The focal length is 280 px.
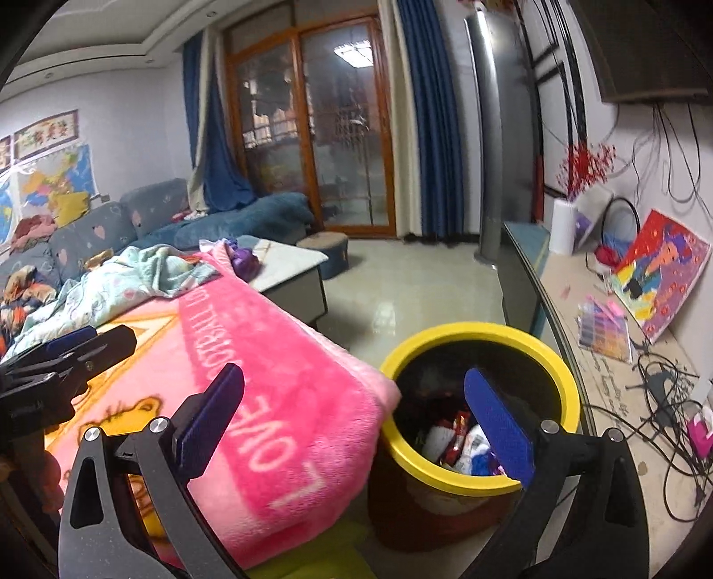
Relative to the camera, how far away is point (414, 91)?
60.52 inches

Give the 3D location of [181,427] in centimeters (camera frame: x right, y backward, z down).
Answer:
(-5.2, -6.3, 4.1)

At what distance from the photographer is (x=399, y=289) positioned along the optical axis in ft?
5.248

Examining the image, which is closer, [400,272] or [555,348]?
[555,348]

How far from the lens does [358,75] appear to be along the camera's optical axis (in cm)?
188.1

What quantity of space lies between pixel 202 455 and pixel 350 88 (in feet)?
8.818

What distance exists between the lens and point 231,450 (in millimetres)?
205

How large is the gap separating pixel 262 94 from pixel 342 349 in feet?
9.690

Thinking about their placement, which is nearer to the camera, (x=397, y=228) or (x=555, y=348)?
(x=555, y=348)

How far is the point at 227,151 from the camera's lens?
2313mm

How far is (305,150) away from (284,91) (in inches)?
27.89

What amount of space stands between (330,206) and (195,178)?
1402mm

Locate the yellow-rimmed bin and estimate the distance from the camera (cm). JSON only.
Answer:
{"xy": [431, 378], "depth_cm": 41.7}

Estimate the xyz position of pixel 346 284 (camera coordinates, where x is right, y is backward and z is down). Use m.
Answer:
(-0.049, -1.721, -0.046)

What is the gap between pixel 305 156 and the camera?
235.1cm

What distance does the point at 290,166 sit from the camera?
2498mm

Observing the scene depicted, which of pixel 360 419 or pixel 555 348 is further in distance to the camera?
pixel 555 348

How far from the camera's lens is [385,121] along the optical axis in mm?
1996
